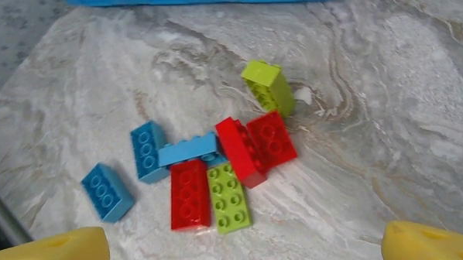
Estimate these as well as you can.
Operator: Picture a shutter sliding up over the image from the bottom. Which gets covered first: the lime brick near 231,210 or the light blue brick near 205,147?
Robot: The lime brick
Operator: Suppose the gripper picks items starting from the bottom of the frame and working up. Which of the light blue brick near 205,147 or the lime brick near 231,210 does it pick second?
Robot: The light blue brick
